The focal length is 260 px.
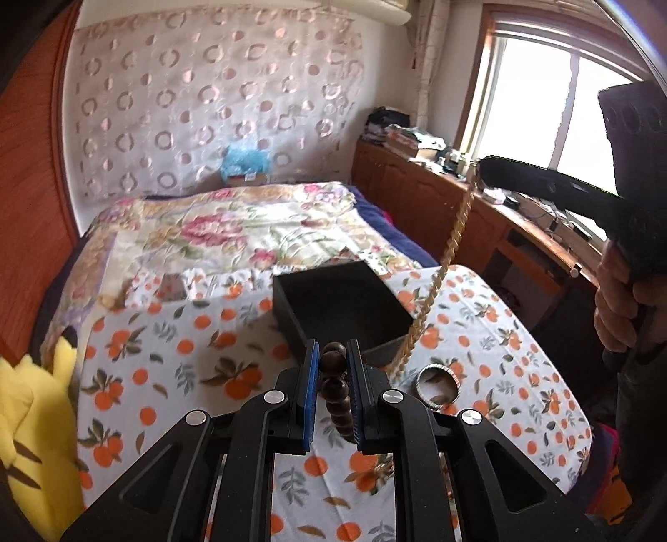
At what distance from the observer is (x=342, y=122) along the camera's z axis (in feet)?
6.032

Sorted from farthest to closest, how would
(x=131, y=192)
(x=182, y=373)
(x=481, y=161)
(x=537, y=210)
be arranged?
(x=131, y=192), (x=537, y=210), (x=182, y=373), (x=481, y=161)

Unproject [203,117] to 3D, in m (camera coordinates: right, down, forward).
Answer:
(-0.926, -1.185, 1.373)

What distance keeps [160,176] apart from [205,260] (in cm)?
131.2

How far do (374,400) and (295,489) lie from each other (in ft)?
0.563

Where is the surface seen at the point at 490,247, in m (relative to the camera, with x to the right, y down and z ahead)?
(0.868, -0.202, 1.217)

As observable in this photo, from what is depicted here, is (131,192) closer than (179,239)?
No

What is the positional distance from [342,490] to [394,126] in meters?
2.018

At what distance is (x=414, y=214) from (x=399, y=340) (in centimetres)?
161.4

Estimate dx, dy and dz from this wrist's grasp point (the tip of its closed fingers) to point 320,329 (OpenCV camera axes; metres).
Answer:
(-0.016, 0.022, 0.183)

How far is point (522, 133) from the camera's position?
120.9 centimetres

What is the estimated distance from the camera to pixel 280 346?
28.4 cm

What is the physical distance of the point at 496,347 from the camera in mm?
338

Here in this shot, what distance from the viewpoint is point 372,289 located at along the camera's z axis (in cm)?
33.2

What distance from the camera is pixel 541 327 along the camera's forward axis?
0.731 m

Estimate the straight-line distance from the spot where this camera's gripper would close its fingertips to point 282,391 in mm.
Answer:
52

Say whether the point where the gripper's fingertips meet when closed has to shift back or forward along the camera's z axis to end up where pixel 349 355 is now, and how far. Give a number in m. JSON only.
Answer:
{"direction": "back", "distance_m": 0.024}

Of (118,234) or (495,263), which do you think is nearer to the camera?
(118,234)

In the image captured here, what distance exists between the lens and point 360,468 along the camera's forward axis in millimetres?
193

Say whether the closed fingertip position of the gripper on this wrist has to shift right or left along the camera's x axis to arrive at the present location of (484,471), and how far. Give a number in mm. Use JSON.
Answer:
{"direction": "right", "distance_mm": 39}

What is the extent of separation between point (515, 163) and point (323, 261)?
0.809 metres

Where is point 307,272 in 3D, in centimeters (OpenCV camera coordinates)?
(-3.1, -1.3, 30.4)

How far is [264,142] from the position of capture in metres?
1.736

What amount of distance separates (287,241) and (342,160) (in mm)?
1478

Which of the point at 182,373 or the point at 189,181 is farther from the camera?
the point at 189,181

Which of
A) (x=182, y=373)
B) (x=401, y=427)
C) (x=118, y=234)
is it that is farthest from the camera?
(x=118, y=234)

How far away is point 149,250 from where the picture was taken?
0.789 m
